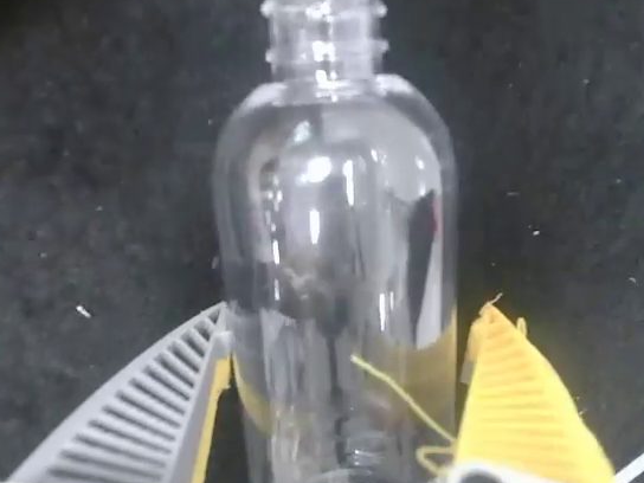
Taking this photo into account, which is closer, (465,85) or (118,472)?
(118,472)

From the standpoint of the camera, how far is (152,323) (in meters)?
0.123

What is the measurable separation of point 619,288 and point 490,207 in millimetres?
47

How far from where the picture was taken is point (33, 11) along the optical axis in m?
0.106

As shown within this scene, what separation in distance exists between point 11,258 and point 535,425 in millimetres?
108

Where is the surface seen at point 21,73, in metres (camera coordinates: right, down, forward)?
(-0.061, -0.034, 0.108)

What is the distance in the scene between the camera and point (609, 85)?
0.463 feet

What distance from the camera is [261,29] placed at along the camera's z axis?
118 millimetres

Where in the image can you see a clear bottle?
(337, 201)

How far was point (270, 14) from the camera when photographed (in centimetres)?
11.3

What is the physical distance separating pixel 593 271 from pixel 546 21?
2.62 inches

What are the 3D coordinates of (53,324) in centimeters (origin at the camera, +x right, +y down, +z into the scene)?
(-6.0, 1.9, 11.8)

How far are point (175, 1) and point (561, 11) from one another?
0.092 meters

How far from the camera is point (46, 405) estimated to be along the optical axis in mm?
121

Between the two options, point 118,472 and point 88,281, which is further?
point 88,281

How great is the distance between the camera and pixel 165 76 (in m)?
0.115

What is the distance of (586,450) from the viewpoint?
0.283 ft
